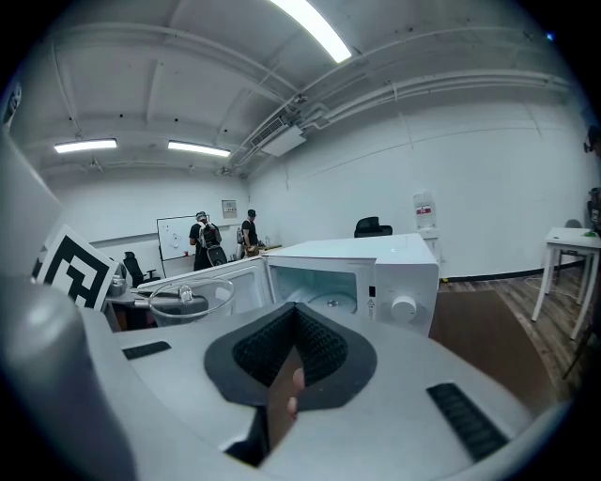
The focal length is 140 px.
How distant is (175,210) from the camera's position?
2861 millimetres

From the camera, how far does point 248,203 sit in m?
4.562

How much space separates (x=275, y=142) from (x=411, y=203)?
8.805 feet

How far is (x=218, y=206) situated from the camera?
3.787 m

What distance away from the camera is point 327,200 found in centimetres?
269.8

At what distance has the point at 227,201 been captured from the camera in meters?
4.006

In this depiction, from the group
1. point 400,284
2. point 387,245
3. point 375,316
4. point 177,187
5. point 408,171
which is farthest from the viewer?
point 177,187

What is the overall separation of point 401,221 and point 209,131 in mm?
4041

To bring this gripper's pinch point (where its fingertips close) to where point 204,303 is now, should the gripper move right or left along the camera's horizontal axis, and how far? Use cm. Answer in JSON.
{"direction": "left", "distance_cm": 11.9}

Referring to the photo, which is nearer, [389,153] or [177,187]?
[389,153]

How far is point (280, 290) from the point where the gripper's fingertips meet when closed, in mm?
401

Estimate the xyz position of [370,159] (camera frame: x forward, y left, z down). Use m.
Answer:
(2.040, -1.203, -1.295)

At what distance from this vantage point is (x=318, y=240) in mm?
2958

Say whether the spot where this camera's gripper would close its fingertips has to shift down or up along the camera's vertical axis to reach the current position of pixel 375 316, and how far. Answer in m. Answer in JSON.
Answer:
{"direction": "down", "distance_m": 0.104}

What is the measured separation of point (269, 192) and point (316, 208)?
159.4 cm

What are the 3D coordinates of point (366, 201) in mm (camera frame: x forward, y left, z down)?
(2206, -1149, -597)

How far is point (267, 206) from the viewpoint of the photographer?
3.933 metres

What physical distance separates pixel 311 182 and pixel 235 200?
261.6cm

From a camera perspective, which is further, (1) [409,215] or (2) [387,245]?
(1) [409,215]

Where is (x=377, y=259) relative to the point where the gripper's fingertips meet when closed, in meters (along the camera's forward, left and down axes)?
(0.116, -0.142, -0.015)

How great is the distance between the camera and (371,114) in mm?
1835

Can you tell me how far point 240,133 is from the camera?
272.7 cm

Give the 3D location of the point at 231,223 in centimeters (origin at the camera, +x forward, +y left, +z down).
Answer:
(410.0, 202.7, -43.0)

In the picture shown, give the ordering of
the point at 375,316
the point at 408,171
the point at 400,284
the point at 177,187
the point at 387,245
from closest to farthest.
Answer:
the point at 400,284, the point at 375,316, the point at 387,245, the point at 408,171, the point at 177,187

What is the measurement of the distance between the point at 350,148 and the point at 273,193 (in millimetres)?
2197

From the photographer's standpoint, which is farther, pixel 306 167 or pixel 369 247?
pixel 306 167

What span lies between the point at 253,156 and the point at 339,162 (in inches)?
98.77
